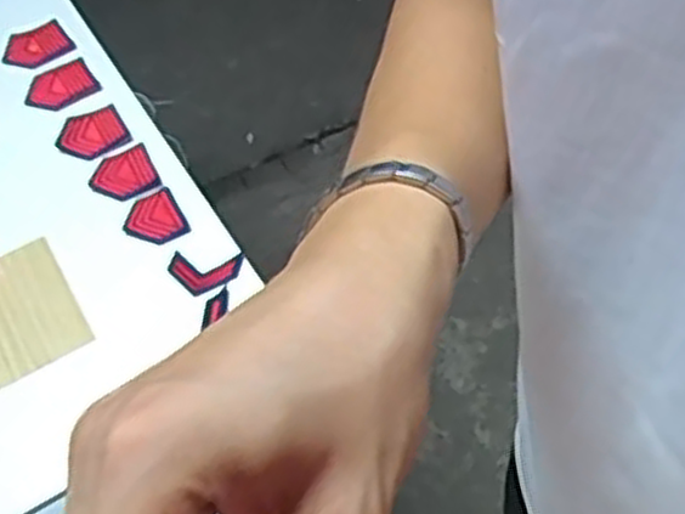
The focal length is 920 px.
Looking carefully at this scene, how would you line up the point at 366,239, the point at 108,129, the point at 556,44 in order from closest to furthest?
the point at 366,239, the point at 556,44, the point at 108,129

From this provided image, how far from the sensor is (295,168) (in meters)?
1.827

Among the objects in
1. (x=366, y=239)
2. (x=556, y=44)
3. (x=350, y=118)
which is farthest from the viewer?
(x=350, y=118)

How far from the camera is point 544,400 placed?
0.414 m

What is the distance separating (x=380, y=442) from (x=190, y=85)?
187.4 cm

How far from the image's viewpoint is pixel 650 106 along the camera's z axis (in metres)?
0.266

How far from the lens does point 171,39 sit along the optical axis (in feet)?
6.808

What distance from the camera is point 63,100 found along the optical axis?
3.204 ft

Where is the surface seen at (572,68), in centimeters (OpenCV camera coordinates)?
(7.4, -6.0, 28.7)

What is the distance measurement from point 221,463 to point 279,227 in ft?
4.999

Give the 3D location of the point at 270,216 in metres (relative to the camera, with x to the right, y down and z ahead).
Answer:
(-0.133, -0.076, 1.741)

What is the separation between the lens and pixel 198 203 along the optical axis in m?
0.850

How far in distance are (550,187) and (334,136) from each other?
1.557 m

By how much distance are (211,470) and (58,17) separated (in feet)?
3.161

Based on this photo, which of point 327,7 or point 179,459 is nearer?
point 179,459

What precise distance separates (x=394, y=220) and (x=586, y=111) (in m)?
0.079

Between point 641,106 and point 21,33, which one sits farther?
point 21,33

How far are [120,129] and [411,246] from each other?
727mm

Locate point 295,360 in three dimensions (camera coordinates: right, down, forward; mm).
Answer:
(-10, 24, 212)

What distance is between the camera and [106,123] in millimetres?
936

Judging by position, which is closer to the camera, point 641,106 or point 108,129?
point 641,106

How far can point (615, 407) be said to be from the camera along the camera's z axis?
1.168 feet

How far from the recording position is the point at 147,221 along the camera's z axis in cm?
84.3
